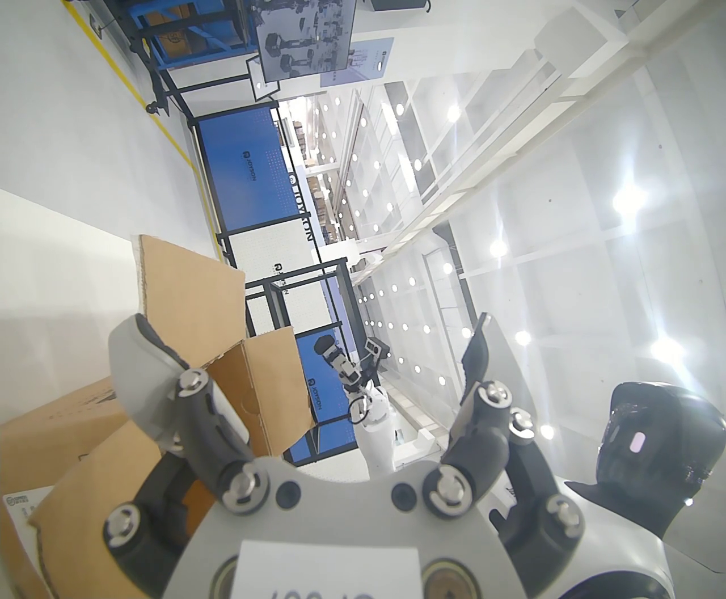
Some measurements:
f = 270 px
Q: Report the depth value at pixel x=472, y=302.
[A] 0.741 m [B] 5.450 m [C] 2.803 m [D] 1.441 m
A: B
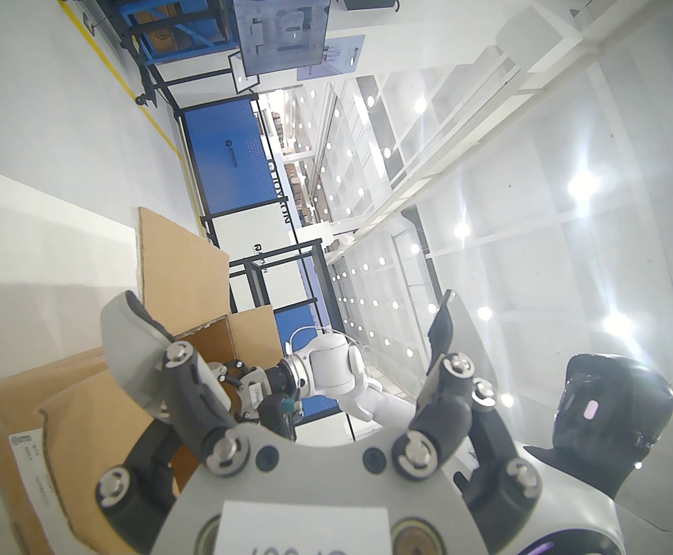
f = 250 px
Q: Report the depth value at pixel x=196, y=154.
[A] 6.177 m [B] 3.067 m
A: B
